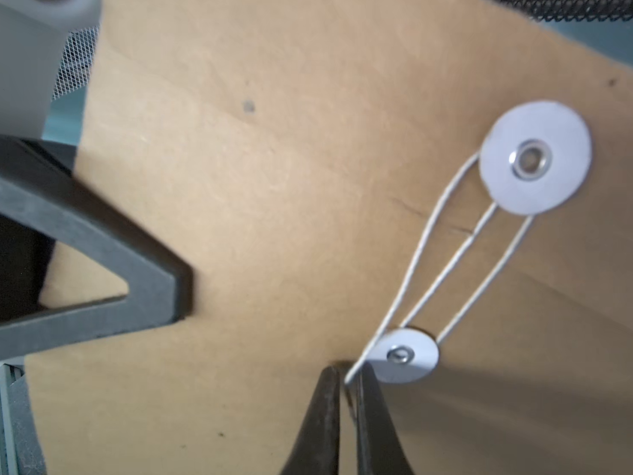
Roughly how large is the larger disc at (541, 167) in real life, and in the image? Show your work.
Real size ≈ 2.3 cm
Edge pixels: (512, 109), (560, 204)
Size in the image = √((560 - 512)² + (204 - 109)²) = 106 px
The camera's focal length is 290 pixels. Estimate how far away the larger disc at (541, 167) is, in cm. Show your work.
Distance = focal length · real size / size in the image = 290 · 2.3 / 106 = 6.3 cm
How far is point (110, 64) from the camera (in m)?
0.077
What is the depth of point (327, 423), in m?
0.072
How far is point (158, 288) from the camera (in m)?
0.080
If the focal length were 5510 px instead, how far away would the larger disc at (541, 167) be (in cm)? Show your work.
Distance = focal length · real size / size in the image = 5510 · 2.3 / 106 = 119.6 cm
